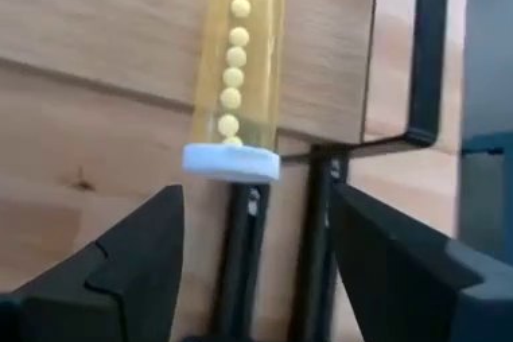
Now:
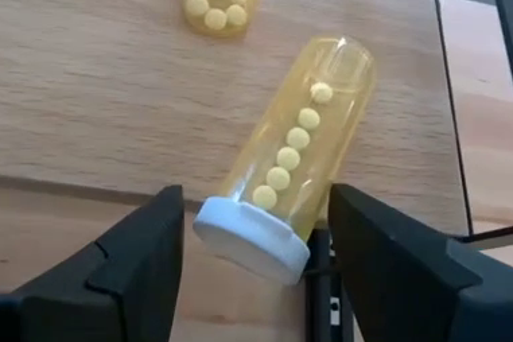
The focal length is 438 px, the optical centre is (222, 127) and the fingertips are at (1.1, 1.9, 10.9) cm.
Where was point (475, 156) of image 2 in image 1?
[381, 77]
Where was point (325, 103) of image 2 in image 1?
[244, 16]
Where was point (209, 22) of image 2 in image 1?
out of view
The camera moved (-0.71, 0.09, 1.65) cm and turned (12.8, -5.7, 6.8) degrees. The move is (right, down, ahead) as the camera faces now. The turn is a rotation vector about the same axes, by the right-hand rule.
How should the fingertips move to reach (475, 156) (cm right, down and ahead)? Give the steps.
Same point in image 1: (381, 77)
Lens distortion: too large to triangulate
Depth by eye ≈ 31.5 cm
Right of the camera ≈ 18.4 cm
Down from the camera ≈ 2.2 cm
Offset = (right, down, depth) - fingertips = (18.4, 2.2, 31.5) - (1.1, 1.9, 10.9) = (17.3, 0.3, 20.6) cm
If I closed now, would that point be between the fingertips? no
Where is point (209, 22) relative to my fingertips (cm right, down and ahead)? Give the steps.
Same point in image 1: out of view, so can't triangulate
Depth by eye ≈ 13.1 cm
Right of the camera = (x - centre x) × depth / focal length = (209 - 222) × 13.1 / 438 = -0.4 cm
Down from the camera = (y - centre y) × depth / focal length = (22 - 127) × 13.1 / 438 = -3.1 cm
Offset = (right, down, depth) - fingertips = (-0.4, -3.1, 13.1) - (1.1, 1.9, 10.9) = (-1.5, -5.0, 2.2) cm
If I closed now, would that point be between the fingertips? no
